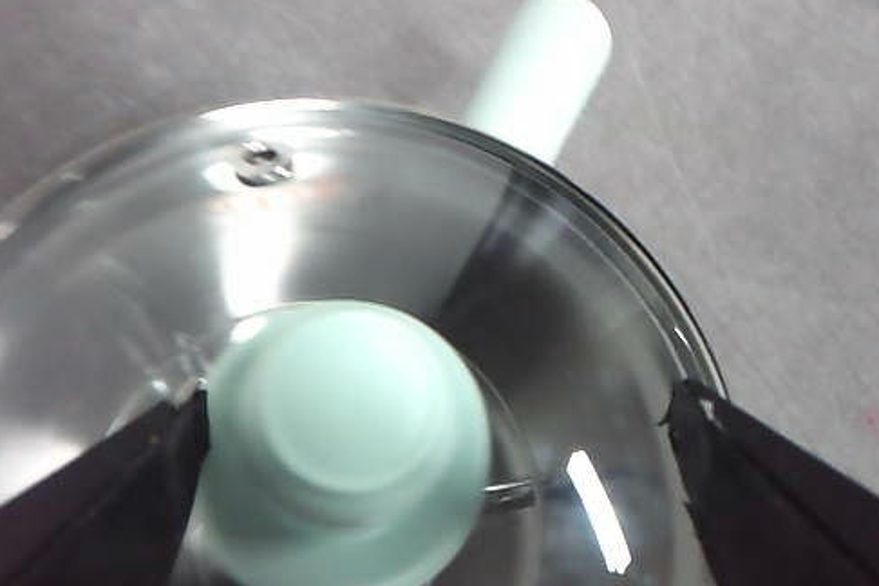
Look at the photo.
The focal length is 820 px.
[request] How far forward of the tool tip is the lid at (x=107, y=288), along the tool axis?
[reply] 4 centimetres along the approach axis.
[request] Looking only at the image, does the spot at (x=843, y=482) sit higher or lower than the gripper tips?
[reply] In the image, the spot at (x=843, y=482) appears lower than the gripper tips.
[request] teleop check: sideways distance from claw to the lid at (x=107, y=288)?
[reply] 7 centimetres left, approximately.
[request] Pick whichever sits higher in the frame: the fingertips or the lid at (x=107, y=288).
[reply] In the frame, the lid at (x=107, y=288) appears higher than the fingertips.
